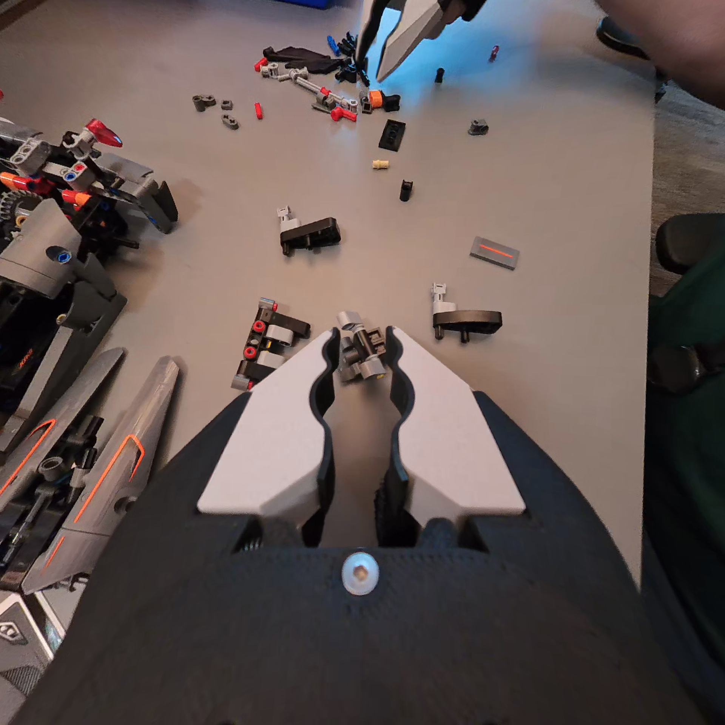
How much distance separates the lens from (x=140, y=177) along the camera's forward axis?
182 mm

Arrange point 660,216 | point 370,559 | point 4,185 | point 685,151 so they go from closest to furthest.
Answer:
point 370,559 → point 4,185 → point 660,216 → point 685,151

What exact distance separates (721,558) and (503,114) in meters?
0.347

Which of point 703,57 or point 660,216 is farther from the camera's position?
point 660,216

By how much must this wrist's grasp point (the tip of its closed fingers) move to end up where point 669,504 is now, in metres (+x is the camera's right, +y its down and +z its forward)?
(0.177, 0.097, 0.024)

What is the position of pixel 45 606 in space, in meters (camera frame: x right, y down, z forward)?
(-0.139, 0.107, 0.133)

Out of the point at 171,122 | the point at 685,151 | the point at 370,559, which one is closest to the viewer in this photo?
the point at 370,559

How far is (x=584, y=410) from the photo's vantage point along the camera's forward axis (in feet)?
0.589

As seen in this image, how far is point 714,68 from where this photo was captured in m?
0.260

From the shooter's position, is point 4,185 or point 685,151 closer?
point 4,185

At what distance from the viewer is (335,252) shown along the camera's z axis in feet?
0.688

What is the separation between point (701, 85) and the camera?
275 millimetres

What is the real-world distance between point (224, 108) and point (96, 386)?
0.795 ft

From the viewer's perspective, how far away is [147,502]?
0.208 feet

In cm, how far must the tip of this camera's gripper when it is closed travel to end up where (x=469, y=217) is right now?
14.3

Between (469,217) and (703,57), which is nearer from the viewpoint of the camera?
(469,217)

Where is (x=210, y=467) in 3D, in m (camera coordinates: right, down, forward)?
(-0.035, 0.024, 0.071)

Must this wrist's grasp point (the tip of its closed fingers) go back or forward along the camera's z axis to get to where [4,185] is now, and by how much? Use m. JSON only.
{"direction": "forward", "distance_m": 0.035}

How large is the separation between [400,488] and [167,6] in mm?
489

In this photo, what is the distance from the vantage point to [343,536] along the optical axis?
15.0cm

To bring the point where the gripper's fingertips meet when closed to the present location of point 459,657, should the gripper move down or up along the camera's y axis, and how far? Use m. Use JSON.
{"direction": "down", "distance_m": 0.055}

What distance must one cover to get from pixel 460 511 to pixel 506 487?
0.49 inches

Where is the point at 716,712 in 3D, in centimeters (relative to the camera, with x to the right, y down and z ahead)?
(20.1, 19.9, 17.3)

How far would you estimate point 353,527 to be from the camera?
0.151 metres

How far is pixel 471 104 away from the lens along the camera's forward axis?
0.274m

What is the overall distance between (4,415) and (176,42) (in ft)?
1.142

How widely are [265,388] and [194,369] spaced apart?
0.104m
